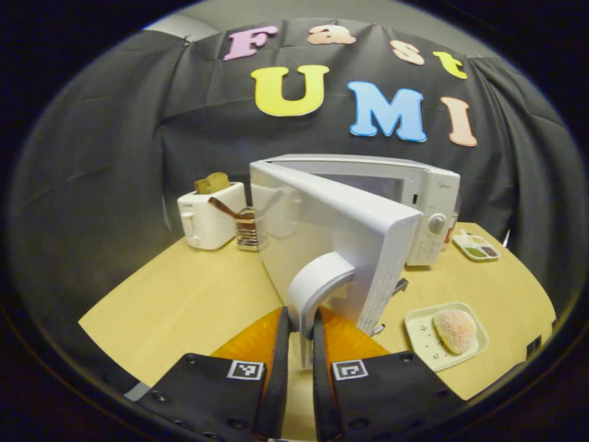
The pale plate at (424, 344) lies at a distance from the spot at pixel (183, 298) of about four hundred seventy-nine millimetres.
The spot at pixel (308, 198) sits one hundred forty-nine millimetres from the camera.
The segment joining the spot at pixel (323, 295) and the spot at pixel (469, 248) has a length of six hundred fifty-four millimetres.
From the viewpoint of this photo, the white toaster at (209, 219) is four hundred ninety-nine millimetres away.
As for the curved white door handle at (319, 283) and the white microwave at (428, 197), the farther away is the white microwave.
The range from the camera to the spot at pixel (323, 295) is one hundred five millimetres.
